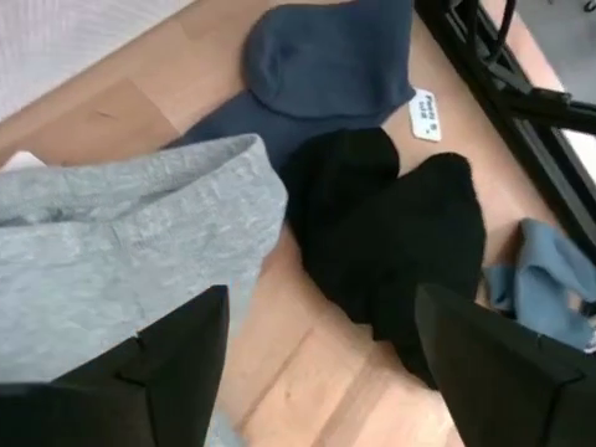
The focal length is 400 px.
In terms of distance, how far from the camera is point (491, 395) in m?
0.07

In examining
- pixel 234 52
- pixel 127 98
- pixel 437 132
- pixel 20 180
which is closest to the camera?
pixel 20 180

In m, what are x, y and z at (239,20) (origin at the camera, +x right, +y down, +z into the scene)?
(-0.042, -0.143, 0.283)

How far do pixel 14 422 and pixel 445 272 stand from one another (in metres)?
0.26

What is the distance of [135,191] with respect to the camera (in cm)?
21.6

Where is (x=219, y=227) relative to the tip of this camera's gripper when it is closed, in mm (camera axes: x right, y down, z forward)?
(-49, -18, 107)

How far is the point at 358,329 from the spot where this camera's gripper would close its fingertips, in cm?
18.3

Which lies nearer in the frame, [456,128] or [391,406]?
[391,406]

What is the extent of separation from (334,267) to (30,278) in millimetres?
162

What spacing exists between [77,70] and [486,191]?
35.5cm

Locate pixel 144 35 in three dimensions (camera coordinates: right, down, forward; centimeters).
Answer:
(-9.4, -11.6, 24.3)

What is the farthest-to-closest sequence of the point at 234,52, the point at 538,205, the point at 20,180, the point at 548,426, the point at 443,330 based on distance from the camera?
1. the point at 538,205
2. the point at 234,52
3. the point at 20,180
4. the point at 443,330
5. the point at 548,426

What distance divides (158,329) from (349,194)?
20.4 cm

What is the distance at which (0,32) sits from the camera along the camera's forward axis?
13.1 cm

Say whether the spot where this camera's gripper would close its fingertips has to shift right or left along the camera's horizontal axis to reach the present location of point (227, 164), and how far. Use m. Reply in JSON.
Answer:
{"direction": "left", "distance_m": 0.043}

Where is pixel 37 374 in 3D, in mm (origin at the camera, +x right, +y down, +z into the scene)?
(-111, 65, 166)

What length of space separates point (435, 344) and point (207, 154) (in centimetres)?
16.1

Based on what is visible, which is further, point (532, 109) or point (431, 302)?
point (532, 109)

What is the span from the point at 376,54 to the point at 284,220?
0.15m

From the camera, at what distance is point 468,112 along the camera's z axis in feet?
1.34

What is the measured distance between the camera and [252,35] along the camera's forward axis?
10.91 inches

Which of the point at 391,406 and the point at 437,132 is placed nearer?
the point at 391,406

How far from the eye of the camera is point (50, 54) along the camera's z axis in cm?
16.9

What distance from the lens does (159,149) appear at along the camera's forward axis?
23.3 centimetres

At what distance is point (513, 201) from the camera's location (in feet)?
1.36

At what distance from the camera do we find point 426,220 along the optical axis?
279 mm

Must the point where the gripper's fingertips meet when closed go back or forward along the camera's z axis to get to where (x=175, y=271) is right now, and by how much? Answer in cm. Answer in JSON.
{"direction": "forward", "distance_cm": 10.5}
